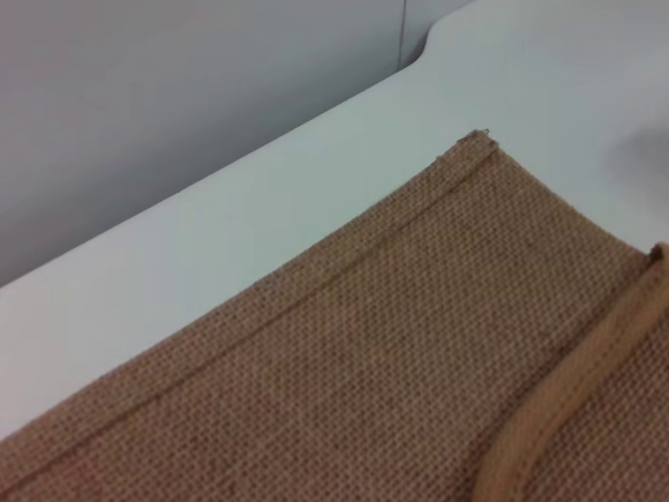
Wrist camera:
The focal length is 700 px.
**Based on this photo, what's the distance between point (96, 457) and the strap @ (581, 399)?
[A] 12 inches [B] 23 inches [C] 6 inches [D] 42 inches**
[C] 6 inches

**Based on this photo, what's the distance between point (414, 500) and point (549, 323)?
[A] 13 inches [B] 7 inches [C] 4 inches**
[C] 4 inches

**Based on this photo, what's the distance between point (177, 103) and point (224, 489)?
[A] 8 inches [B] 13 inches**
[A] 8 inches

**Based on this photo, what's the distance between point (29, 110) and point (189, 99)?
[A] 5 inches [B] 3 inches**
[B] 3 inches

